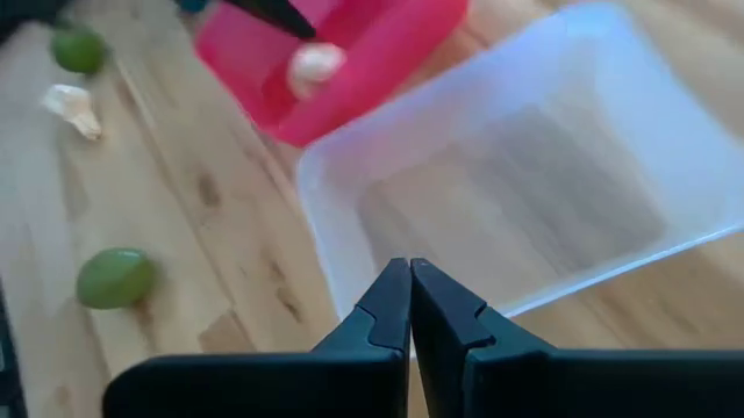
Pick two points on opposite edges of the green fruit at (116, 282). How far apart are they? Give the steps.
Physical size: about 4.6 cm
Edge pixels: (116, 249), (116, 307)
Size in the image = 307 - 249 = 58 px
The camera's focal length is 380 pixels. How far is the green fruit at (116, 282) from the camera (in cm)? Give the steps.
Distance = focal length * physical size / size in the image = 380 * 4.6 / 58 = 30.1 cm
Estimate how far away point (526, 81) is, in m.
0.256
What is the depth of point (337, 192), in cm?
28.3
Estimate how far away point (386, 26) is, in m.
0.233
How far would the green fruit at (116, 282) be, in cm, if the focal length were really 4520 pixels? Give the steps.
Distance = focal length * physical size / size in the image = 4520 * 4.6 / 58 = 358.5 cm
